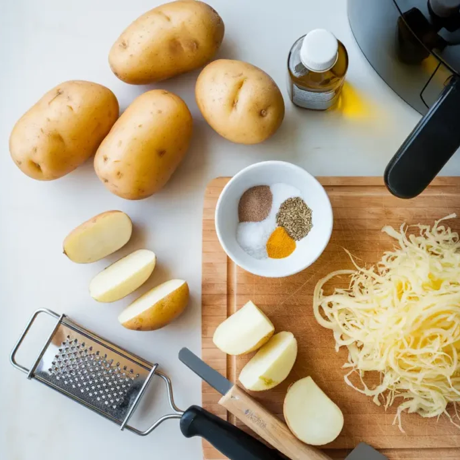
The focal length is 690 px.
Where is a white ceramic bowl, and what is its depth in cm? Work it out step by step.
Position in the image: (302, 246)
Opposite edges: (223, 190), (326, 246)
Span in the image = √((326 - 223)² + (246 - 190)²) = 117 px
True span ≈ 10.0 cm
Depth = focal length · true span / span in the image = 690 · 10.0 / 117 = 59.0 cm
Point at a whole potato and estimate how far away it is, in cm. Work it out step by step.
Position in the image: (144, 145)
Opposite edges: (112, 192), (177, 96)
Span in the image = √((177 - 112)² + (192 - 96)²) = 116 px
True span ≈ 9.8 cm
Depth = focal length · true span / span in the image = 690 · 9.8 / 116 = 58.3 cm
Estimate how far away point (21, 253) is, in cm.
63.5
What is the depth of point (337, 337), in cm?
61.6
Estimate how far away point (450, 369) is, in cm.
58.7
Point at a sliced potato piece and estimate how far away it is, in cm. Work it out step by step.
Position in the image: (156, 306)
Opposite edges: (122, 325), (188, 289)
Span in the image = √((188 - 122)² + (325 - 289)²) = 75 px
True span ≈ 6.6 cm
Depth = focal length · true span / span in the image = 690 · 6.6 / 75 = 60.7 cm
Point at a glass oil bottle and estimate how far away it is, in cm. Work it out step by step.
Position in the image: (316, 70)
Opposite edges: (311, 108), (322, 29)
Span in the image = √((322 - 311)² + (108 - 29)²) = 80 px
True span ≈ 6.7 cm
Depth = focal length · true span / span in the image = 690 · 6.7 / 80 = 57.8 cm
